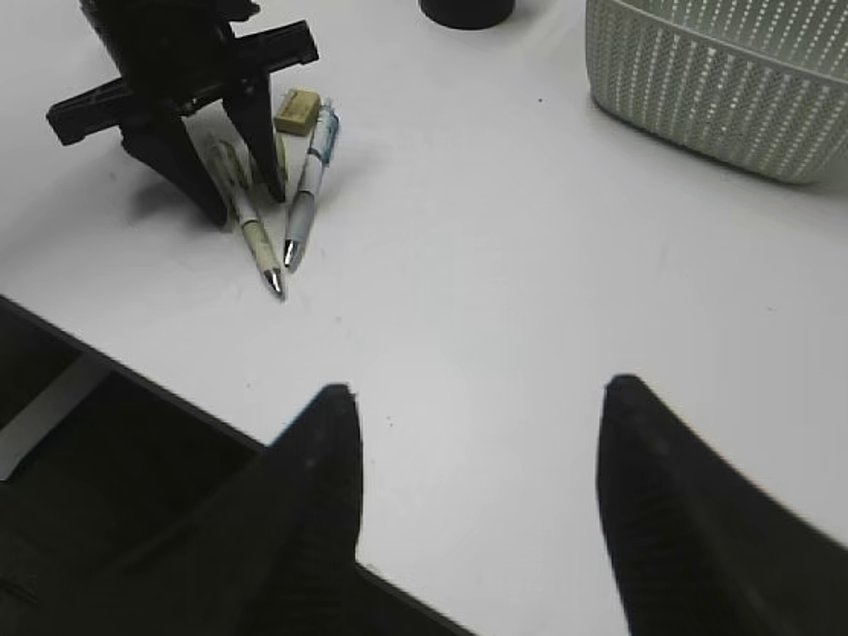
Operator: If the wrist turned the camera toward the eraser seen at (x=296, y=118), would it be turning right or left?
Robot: left
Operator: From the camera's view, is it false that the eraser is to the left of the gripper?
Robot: no
